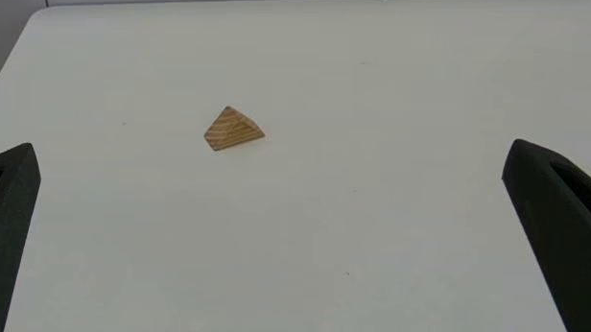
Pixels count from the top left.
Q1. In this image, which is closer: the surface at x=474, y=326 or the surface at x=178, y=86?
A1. The surface at x=474, y=326.

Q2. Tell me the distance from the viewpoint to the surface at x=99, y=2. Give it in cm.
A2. 72 cm.

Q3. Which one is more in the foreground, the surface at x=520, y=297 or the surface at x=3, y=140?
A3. The surface at x=520, y=297.

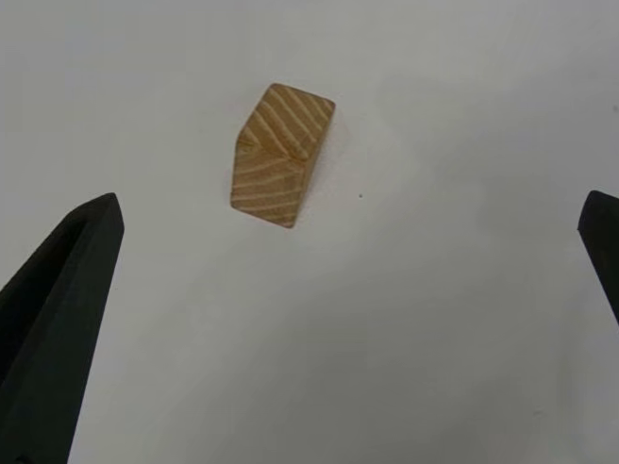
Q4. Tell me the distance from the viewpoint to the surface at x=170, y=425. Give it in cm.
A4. 23 cm.

